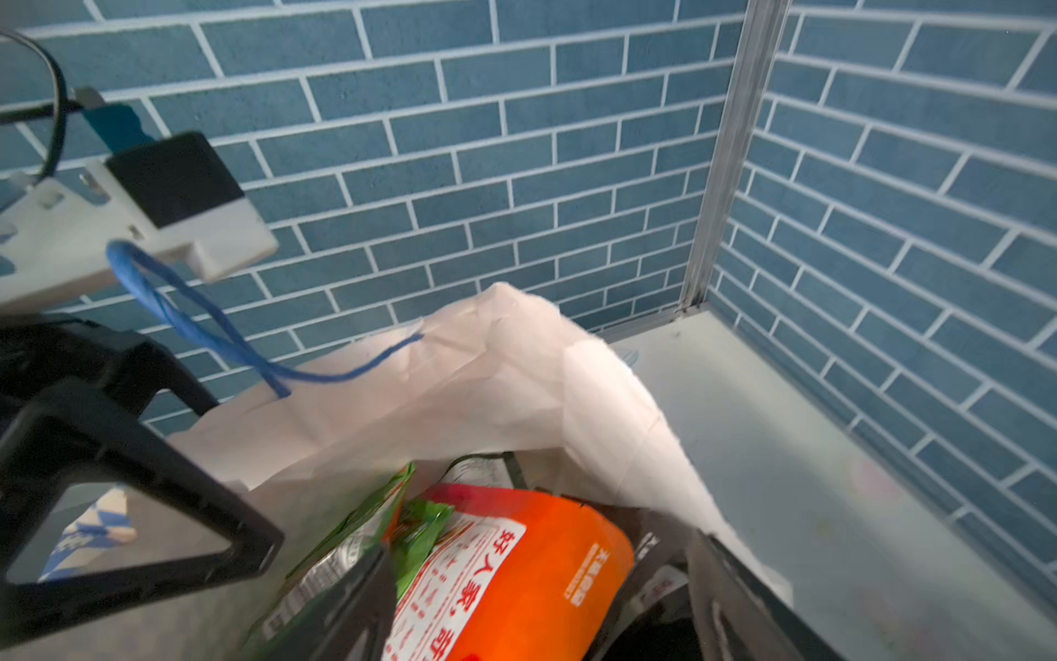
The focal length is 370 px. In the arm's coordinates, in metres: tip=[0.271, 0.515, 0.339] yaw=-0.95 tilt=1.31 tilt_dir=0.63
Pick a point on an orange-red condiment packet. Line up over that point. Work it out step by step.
Orange-red condiment packet: at (515, 590)
Spot straight below the gripper: below the picture
Error right in the picture ≈ -0.012 m
Error up in the picture ≈ 0.020 m
Picture right, in the arm's axes = (cos(yaw), sin(yaw)) = (cos(-0.95), sin(-0.95)) = (0.582, -0.813)
Picture up, in the arm's axes = (-sin(yaw), cos(yaw)) = (0.813, 0.582)
Move = error right · picture right + error up · picture up = -0.012 · (0.582, -0.813) + 0.020 · (0.813, 0.582) = (0.009, 0.021) m
Goal = tip + move = (0.271, 0.515) + (0.009, 0.021) = (0.280, 0.536) m
Length of the move = √(0.009² + 0.021²) = 0.023 m
Lined up to begin with (within 0.02 m)? 0.023 ≥ 0.02, so no
